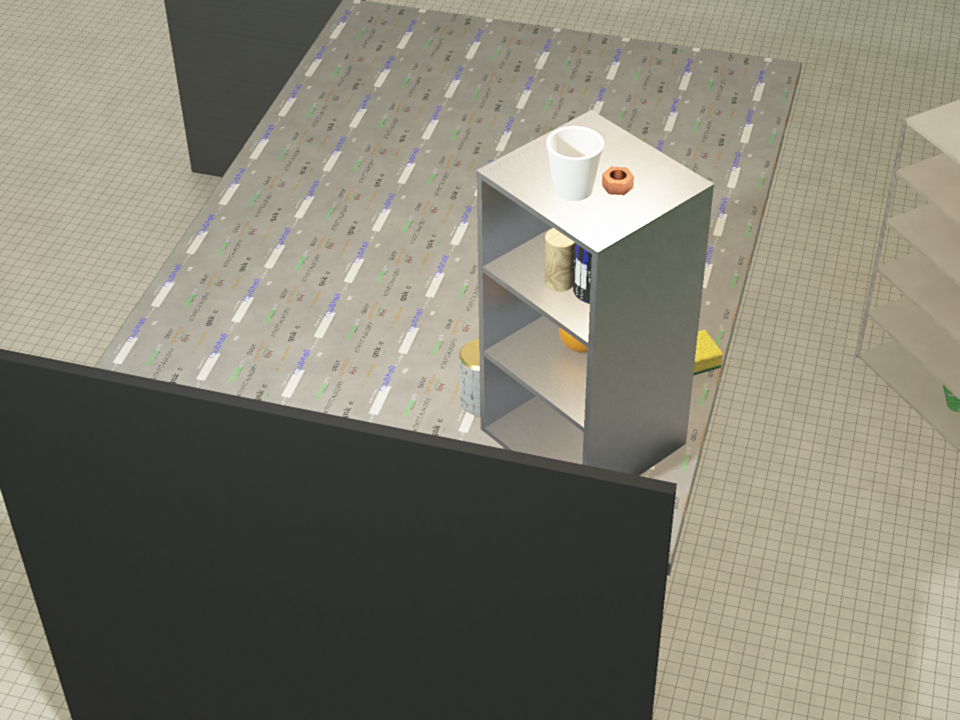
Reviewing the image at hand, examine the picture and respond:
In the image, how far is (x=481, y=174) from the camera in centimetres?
225.5

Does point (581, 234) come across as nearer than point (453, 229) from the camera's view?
Yes

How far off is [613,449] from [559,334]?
0.636ft

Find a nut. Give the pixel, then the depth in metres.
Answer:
(617, 180), 2.206 metres

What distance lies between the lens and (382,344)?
2.759 m

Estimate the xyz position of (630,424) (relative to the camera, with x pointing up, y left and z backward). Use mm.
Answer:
(-97, -225, -2424)

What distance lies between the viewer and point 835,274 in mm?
4044

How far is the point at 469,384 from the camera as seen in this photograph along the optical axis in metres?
2.583

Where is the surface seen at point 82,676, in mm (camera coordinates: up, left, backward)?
(-550, 691, -2814)

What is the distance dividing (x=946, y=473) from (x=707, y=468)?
0.520m

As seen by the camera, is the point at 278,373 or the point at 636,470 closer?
the point at 636,470

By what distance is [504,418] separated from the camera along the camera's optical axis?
261.0 cm

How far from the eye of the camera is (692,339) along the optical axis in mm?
2417

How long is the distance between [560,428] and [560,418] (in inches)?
0.89

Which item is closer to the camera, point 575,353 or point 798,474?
point 575,353

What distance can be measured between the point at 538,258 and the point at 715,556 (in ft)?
3.973

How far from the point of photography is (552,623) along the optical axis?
2.344 m

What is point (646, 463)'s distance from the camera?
2.522 meters
